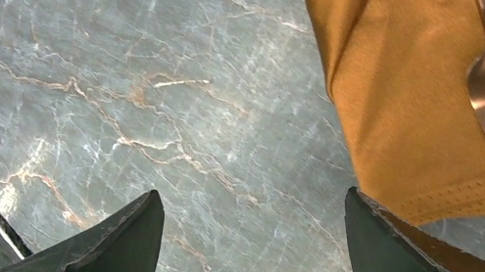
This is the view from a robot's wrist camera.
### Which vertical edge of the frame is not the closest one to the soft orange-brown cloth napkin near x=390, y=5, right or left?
left

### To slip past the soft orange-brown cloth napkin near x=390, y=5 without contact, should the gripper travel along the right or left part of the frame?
left

